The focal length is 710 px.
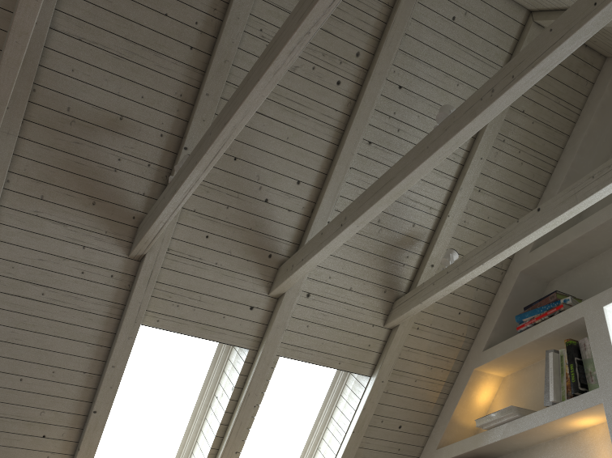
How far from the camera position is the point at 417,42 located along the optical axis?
2.92 m

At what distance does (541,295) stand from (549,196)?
0.48m

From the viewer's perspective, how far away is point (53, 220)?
8.41 ft

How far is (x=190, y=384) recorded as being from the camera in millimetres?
3219

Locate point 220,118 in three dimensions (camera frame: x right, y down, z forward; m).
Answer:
(-0.25, -0.32, 2.17)

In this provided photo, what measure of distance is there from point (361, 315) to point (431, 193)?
613mm

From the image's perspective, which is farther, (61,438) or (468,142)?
(468,142)

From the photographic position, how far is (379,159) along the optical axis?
299 centimetres

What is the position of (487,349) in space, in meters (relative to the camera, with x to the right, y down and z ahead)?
(0.87, 0.58, 3.36)

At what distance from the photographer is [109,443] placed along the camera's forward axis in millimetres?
3141

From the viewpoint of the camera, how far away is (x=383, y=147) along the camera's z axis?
299 centimetres

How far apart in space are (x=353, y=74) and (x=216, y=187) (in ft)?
2.27

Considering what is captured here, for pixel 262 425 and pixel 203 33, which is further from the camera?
pixel 262 425

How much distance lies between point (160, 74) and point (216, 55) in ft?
0.69

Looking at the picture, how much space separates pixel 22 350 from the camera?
2632 millimetres

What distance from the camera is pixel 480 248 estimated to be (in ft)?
9.25

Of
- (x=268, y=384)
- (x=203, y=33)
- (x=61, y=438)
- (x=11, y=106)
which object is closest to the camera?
(x=11, y=106)

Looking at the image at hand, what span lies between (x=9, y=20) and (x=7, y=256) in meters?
0.78

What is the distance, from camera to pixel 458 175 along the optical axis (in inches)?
124

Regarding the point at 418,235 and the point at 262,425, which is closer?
the point at 418,235

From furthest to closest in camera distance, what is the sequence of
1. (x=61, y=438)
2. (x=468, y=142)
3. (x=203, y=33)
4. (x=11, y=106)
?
(x=468, y=142) > (x=61, y=438) > (x=203, y=33) > (x=11, y=106)

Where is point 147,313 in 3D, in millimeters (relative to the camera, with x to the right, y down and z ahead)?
(-620, 333, 2781)

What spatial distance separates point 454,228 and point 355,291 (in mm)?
522
